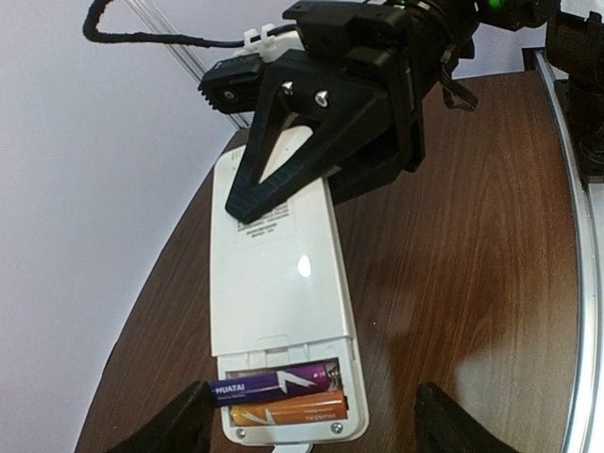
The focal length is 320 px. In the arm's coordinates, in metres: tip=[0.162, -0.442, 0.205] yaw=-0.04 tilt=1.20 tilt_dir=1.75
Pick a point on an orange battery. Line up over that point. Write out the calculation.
Orange battery: pixel (322, 406)
Going straight down, the gripper lands at: (315, 401)
Error right in the picture ~ 0.002 m
Error up in the picture ~ -0.002 m
Picture right, in the arm's axes = (cos(yaw), sin(yaw)) = (cos(-0.04), sin(-0.04)) = (0.999, -0.040)
Picture up, in the arm's axes = (-sin(yaw), cos(yaw)) = (0.040, 0.999)
Move = error right * picture right + error up * picture up = 0.002 * (0.999, -0.040) + (-0.002) * (0.040, 0.999) = (0.002, -0.002) m
Goal = tip + move = (0.162, -0.442) + (0.002, -0.002) = (0.164, -0.444) m
Distance to move = sqrt(0.002**2 + (-0.002)**2) = 0.003 m
Already lined up (within 0.02 m)? 0.003 < 0.02, so yes
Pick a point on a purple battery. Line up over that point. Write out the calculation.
Purple battery: pixel (305, 379)
Going straight down, the gripper lands at: (315, 401)
Error right in the picture ~ -0.002 m
Error up in the picture ~ 0.007 m
Picture right, in the arm's axes = (cos(yaw), sin(yaw)) = (cos(-0.04), sin(-0.04)) = (0.999, -0.040)
Picture up, in the arm's axes = (-sin(yaw), cos(yaw)) = (0.040, 0.999)
Move = error right * picture right + error up * picture up = -0.002 * (0.999, -0.040) + 0.007 * (0.040, 0.999) = (-0.002, 0.007) m
Goal = tip + move = (0.162, -0.442) + (-0.002, 0.007) = (0.160, -0.435) m
Distance to move = sqrt((-0.002)**2 + 0.007**2) = 0.007 m
Already lined up (within 0.02 m)? 0.007 < 0.02, so yes
